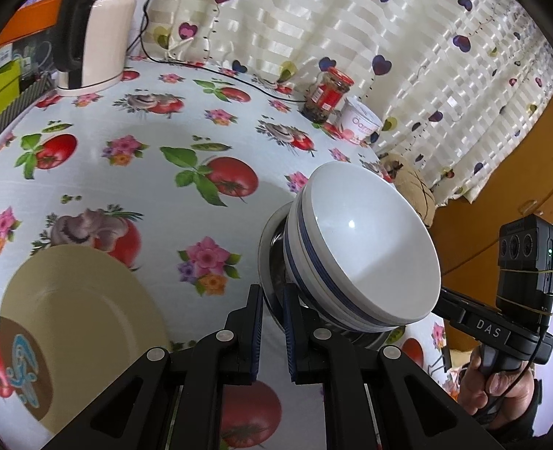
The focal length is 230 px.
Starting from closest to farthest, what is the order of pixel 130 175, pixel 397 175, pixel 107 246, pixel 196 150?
1. pixel 107 246
2. pixel 130 175
3. pixel 196 150
4. pixel 397 175

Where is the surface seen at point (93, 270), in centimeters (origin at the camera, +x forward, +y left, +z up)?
(13.1, 14.3, -3.4)

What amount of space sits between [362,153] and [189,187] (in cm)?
44.1

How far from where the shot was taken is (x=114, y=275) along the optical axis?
137mm

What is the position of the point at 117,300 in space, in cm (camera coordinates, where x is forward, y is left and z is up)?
(13.3, 12.1, -5.7)

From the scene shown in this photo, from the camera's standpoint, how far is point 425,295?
0.114m

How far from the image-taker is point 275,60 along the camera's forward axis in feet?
1.514

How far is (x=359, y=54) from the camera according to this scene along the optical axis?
45.1 cm

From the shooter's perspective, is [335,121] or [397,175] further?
[397,175]

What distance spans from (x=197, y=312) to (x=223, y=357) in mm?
112

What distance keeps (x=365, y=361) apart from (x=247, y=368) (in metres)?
0.042

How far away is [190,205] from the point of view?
21.9cm

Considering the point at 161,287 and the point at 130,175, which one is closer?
the point at 161,287

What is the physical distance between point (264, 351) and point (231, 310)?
0.047 m

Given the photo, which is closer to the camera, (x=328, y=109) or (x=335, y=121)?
(x=328, y=109)

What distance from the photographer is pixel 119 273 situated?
13.9cm

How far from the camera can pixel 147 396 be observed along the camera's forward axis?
0.043 meters

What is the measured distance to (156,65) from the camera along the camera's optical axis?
367mm

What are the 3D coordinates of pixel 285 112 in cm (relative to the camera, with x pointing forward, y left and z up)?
(45.0, -2.1, 24.6)

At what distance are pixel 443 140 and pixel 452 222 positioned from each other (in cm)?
38.2

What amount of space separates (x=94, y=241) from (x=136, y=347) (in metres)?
0.100

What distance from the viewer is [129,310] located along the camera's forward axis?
0.440 ft

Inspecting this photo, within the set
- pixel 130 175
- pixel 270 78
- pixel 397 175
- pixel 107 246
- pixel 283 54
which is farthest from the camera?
pixel 397 175
